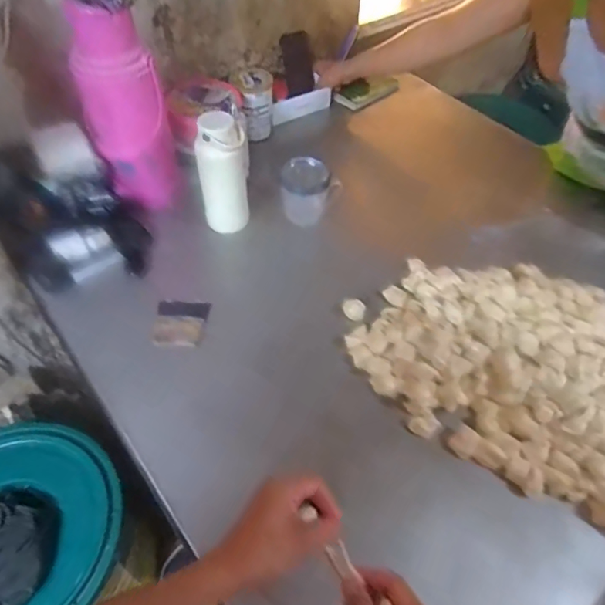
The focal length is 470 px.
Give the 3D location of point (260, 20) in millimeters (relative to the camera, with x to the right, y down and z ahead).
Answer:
(-96, -645, 1067)

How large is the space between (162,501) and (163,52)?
89.0 cm

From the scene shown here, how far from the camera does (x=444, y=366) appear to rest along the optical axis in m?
0.739

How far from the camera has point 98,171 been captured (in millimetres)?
882

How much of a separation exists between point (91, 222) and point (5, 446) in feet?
1.561

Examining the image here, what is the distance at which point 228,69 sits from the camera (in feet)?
3.590

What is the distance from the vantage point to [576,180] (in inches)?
42.01

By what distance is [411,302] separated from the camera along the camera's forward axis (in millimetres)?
826

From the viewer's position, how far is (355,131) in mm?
1275

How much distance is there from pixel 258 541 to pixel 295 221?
24.93 inches

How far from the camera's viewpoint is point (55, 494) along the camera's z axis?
2.985ft

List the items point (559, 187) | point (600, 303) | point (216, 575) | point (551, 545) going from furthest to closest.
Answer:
point (559, 187) → point (600, 303) → point (551, 545) → point (216, 575)

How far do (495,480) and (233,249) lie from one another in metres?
0.640

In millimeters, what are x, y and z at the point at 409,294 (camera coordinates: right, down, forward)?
(194, -15, 847)

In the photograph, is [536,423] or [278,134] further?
[278,134]

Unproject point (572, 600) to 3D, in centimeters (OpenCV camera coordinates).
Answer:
(35.2, 38.9, 60.8)

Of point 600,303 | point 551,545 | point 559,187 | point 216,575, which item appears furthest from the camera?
point 559,187

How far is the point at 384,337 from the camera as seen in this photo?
0.777m

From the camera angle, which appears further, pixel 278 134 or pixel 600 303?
pixel 278 134

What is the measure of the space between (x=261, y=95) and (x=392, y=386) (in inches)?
28.01

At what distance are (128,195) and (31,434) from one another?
52.3 centimetres

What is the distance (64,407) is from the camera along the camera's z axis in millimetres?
1072

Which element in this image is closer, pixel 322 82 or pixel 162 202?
pixel 162 202
